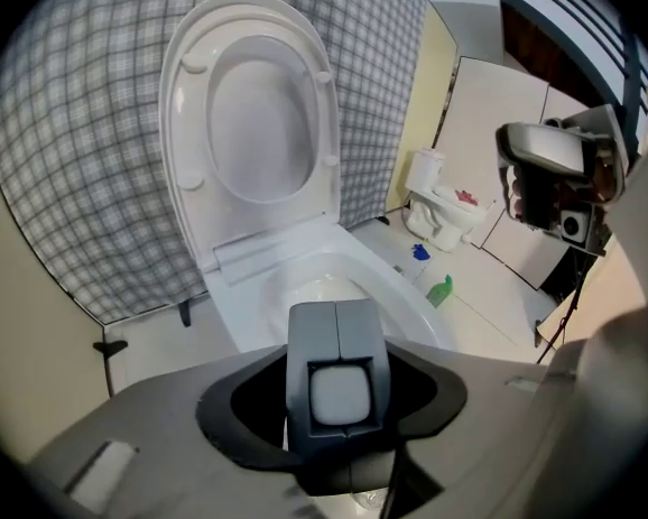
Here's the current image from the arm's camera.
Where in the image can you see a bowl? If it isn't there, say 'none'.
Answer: <410, 309>
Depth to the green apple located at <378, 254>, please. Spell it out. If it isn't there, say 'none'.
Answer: none
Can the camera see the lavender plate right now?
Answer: no
